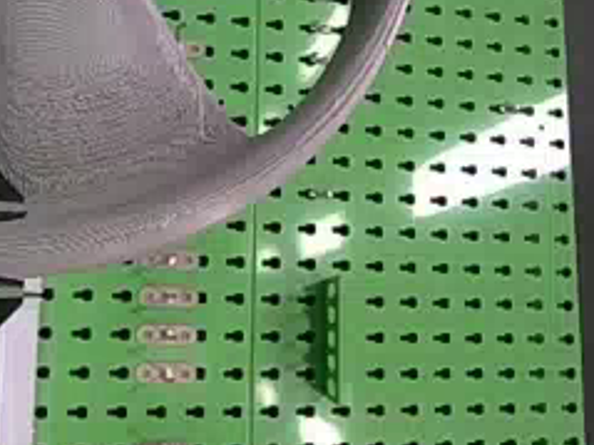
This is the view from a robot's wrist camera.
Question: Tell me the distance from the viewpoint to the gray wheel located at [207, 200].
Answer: Approx. 0.146 meters.

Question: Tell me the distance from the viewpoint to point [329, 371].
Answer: Approx. 0.695 meters.

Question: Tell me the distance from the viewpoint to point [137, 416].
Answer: Approx. 0.664 meters.

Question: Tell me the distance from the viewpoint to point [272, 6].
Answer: Approx. 0.801 meters.

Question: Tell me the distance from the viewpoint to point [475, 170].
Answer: Approx. 0.846 meters.

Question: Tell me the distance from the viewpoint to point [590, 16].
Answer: Approx. 1.018 meters.

